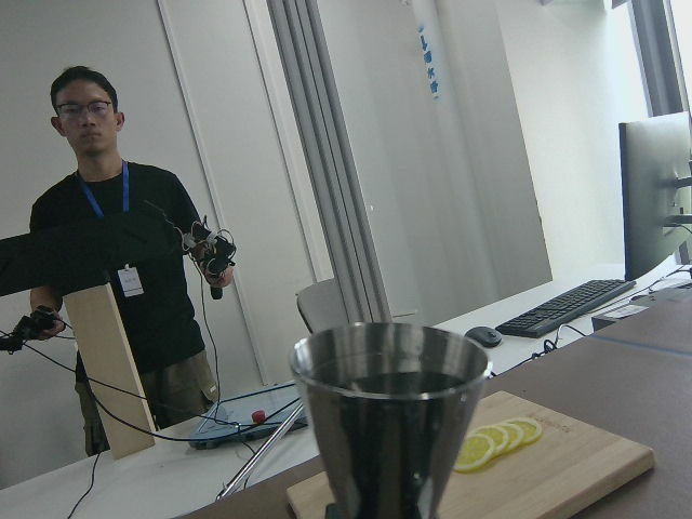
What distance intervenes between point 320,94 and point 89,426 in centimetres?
131.2

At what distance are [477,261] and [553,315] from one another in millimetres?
1396

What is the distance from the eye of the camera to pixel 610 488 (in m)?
0.474

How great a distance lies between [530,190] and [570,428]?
79.06 inches

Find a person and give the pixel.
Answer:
(120,270)

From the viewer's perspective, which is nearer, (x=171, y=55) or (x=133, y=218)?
(x=133, y=218)

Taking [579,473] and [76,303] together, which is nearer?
[579,473]

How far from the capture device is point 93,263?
3.694 ft

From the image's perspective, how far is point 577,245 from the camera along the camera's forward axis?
2502 millimetres

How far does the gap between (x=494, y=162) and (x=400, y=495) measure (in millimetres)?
2512

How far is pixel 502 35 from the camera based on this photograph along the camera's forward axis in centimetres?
232.8

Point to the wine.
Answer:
[396,383]

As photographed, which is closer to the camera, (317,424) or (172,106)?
(317,424)

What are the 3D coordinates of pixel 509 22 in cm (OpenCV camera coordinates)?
(76.1, -112.0, 234.1)

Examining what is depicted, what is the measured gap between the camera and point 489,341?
1.247 meters

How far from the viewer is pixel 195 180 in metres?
2.458

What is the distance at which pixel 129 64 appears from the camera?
2355mm

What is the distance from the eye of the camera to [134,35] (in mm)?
2360

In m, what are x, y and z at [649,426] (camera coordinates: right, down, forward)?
(0.342, 0.186, 0.567)
